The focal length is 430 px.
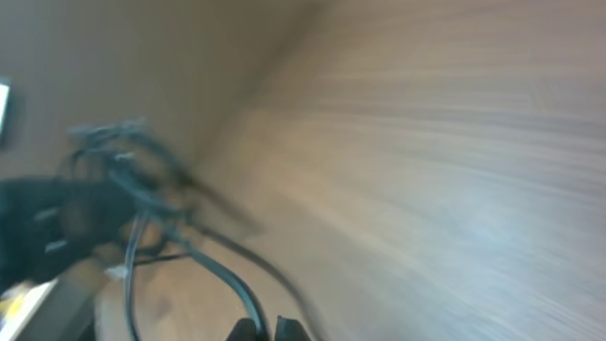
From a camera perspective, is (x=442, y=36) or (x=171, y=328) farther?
(x=171, y=328)

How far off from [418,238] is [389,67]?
10.57 inches

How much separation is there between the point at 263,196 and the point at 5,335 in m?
1.77

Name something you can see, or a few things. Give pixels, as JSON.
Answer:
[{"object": "thin cord", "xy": [238, 281]}]

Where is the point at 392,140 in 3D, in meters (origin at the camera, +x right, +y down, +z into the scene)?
(0.095, -0.032, 0.468)

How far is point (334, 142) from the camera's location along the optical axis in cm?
54.8

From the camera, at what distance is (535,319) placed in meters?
0.27

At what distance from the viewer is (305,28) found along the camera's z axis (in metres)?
0.88

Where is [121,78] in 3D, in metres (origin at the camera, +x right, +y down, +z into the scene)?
(-0.351, -0.178, 0.804)

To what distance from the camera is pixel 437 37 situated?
0.52 meters

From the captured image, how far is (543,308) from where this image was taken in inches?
10.51

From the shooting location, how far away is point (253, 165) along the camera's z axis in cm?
68.1

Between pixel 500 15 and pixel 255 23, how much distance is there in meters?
0.55

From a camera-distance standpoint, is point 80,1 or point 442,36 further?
point 80,1

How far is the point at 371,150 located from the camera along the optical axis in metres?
0.48

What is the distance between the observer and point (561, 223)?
29.0 centimetres

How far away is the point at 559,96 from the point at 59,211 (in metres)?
0.37

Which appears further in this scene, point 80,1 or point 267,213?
point 80,1
